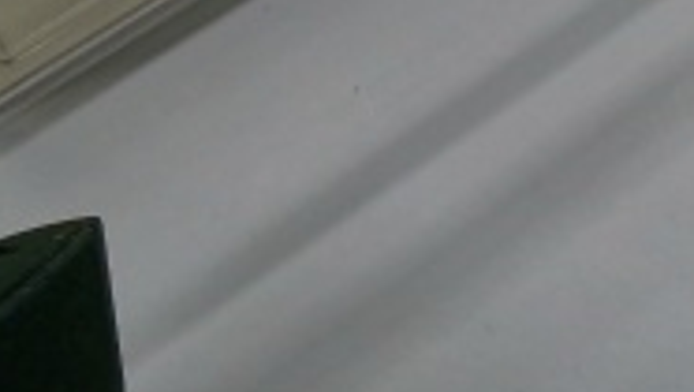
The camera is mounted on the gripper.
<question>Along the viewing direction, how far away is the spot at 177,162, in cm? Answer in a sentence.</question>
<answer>From where the picture was taken, the spot at 177,162 is about 17.8 cm away.</answer>
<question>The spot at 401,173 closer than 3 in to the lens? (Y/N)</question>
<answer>N</answer>
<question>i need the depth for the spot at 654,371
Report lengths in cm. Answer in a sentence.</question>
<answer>In camera coordinates, the spot at 654,371 has a depth of 13.1 cm.</answer>
